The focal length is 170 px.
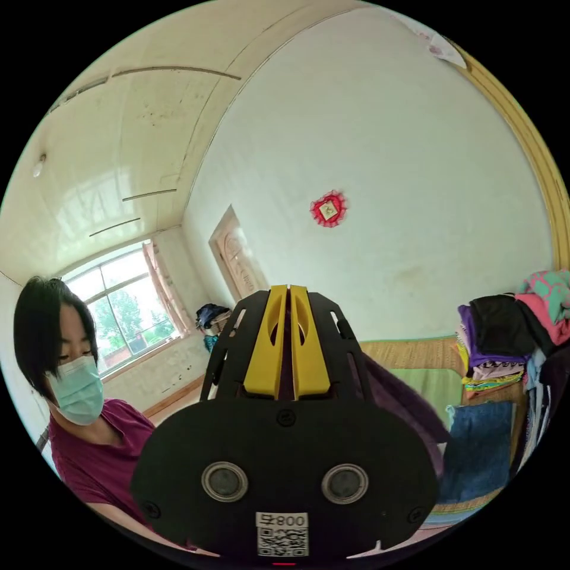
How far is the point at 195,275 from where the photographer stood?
336.4 centimetres

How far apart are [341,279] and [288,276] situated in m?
0.532

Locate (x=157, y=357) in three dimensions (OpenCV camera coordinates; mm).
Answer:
(-2642, 1344, 2618)

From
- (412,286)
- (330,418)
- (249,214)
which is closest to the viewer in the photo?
(330,418)

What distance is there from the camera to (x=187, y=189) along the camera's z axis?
219.9cm

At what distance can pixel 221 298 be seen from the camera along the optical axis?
302.8cm

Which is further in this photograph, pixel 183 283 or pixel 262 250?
pixel 183 283

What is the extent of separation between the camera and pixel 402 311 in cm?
96.9

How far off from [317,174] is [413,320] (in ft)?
3.881

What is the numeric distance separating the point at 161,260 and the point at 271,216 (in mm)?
2974

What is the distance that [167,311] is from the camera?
2981mm

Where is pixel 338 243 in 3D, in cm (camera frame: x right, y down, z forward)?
(35.2, -32.6, 111.5)

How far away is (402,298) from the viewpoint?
944 mm

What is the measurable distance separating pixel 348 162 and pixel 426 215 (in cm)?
55.6

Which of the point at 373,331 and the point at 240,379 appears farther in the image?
the point at 373,331

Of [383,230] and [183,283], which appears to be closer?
[383,230]

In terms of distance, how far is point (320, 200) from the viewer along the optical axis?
1.060 m

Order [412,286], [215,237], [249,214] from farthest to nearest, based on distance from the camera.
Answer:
[215,237] > [249,214] > [412,286]

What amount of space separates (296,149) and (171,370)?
159.48 inches

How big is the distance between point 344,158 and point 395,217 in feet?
1.602

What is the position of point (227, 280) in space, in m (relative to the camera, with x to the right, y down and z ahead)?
(-0.994, -0.163, 2.641)

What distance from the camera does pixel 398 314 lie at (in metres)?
0.994

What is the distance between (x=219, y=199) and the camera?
1.850 meters
